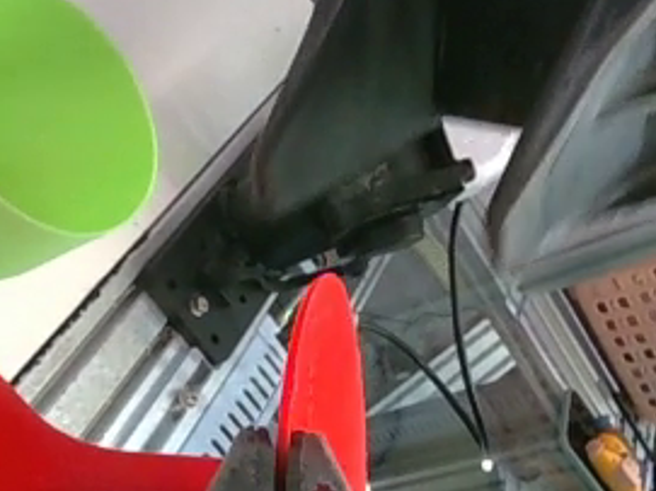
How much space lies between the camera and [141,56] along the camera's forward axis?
58.6 centimetres

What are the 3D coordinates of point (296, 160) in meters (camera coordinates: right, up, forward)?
(-0.007, 0.018, 0.205)

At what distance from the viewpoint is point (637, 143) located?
196 mm

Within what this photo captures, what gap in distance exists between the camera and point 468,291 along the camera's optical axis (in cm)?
82.2

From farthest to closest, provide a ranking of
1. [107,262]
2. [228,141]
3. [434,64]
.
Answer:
[228,141], [107,262], [434,64]

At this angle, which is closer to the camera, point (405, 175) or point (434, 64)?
point (434, 64)

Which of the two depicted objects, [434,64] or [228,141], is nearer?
[434,64]

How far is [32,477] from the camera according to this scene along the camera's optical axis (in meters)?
0.169

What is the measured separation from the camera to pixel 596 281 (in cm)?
96.2

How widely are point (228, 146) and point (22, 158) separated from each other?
0.304 metres

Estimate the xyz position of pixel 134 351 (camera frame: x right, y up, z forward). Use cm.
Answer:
(-10.3, -5.7, 49.4)

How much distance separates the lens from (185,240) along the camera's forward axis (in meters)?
0.544

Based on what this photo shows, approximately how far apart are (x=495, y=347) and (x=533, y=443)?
0.304 feet

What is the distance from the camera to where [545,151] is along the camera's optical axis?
0.168 meters

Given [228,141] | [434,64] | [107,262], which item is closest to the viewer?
[434,64]

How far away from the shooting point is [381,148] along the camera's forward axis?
0.762 feet

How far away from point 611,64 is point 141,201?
0.165m

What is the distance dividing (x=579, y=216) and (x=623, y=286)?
807 mm

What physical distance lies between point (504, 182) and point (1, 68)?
0.660 ft

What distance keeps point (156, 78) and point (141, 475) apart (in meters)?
0.449

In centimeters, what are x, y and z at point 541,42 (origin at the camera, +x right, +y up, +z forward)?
(5.1, 4.8, 23.2)

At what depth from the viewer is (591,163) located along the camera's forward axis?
18.1cm
